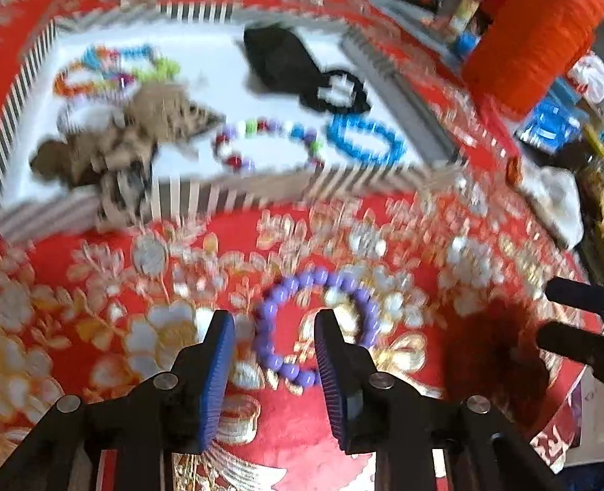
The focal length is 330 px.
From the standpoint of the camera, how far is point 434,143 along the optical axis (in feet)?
0.86

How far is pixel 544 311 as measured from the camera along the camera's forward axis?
24.4 cm

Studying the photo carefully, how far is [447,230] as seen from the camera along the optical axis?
9.53 inches

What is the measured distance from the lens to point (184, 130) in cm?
19.4

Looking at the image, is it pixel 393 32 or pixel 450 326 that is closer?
pixel 450 326

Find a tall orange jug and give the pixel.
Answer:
(541, 33)

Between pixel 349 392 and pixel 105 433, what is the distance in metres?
0.06

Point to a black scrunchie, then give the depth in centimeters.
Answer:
(360,104), 27.1 centimeters

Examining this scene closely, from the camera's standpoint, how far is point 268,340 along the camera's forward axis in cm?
15.6

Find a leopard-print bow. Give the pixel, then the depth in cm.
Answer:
(164, 123), 17.4 cm

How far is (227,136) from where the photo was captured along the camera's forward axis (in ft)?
0.68

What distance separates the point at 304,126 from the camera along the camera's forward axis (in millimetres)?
242

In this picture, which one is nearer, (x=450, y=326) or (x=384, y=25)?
(x=450, y=326)

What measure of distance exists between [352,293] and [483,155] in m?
0.27

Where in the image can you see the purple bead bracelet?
(307, 277)

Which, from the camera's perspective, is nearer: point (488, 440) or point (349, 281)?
point (488, 440)

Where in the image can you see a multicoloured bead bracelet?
(260, 126)

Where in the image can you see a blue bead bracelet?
[392, 150]

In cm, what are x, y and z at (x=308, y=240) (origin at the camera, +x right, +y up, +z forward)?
(0.4, 0.3, 19.5)

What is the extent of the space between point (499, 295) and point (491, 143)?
0.743ft

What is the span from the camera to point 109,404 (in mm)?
67

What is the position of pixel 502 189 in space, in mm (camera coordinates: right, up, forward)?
(223, 59, 310)

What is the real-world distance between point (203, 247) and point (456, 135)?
0.30 m
